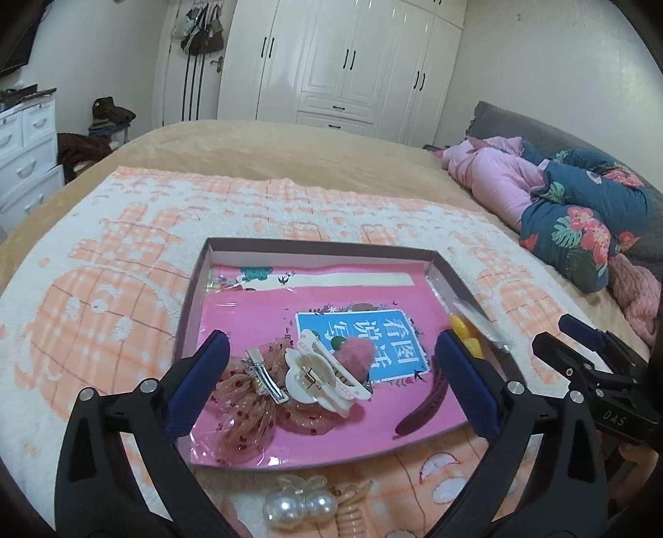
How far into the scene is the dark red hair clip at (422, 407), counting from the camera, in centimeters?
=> That's 16.2 cm.
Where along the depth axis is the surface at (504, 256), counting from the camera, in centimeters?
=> About 47.1 cm from the camera.
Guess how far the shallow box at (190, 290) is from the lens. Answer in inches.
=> That's 7.8 in.
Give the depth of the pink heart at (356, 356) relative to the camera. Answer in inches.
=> About 7.4 in from the camera.
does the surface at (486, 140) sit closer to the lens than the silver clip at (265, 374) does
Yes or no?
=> No.
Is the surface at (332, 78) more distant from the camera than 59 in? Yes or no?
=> Yes.
